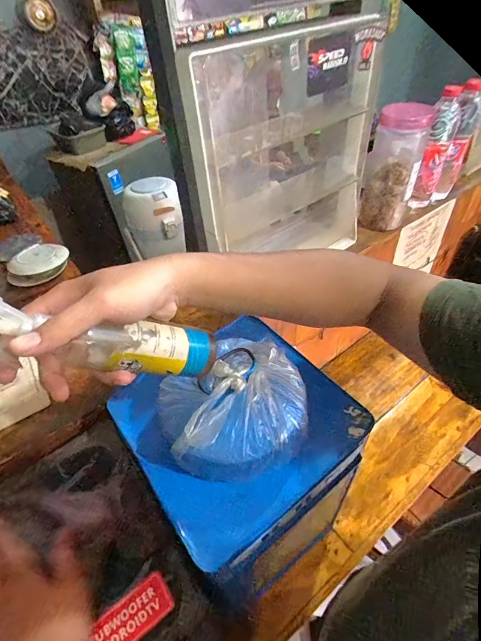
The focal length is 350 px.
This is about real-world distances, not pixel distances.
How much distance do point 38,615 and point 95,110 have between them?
2166 mm

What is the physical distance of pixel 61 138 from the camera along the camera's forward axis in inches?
64.72

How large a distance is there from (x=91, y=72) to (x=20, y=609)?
253.1cm

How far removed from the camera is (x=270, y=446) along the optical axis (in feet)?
1.093

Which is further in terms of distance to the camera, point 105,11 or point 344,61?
point 105,11

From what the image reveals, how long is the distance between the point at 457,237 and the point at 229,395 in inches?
34.40

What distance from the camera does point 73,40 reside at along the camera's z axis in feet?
6.280

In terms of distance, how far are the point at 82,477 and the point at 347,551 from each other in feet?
1.485

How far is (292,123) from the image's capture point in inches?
22.12

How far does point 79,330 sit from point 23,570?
0.904 feet

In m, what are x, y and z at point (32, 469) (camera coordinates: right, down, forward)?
(-0.253, 0.181, 0.423)

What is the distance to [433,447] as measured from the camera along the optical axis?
69.7 cm

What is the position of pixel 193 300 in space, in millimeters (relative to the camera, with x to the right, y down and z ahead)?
(-43, -18, 320)

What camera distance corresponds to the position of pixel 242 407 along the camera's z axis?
0.347m

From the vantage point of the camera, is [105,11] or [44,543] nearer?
[44,543]

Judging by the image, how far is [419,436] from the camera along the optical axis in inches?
28.29

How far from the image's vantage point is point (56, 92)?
6.628 ft

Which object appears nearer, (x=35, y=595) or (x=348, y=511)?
(x=35, y=595)

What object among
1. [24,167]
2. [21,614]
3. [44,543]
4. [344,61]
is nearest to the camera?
[21,614]

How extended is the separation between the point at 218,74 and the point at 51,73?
2.225 m

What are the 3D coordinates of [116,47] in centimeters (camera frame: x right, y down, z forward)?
(-67.6, -149.5, 190.0)

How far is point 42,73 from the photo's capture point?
194.0 cm

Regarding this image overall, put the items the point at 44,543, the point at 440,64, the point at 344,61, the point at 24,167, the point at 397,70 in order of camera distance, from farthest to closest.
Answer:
the point at 24,167, the point at 440,64, the point at 397,70, the point at 344,61, the point at 44,543
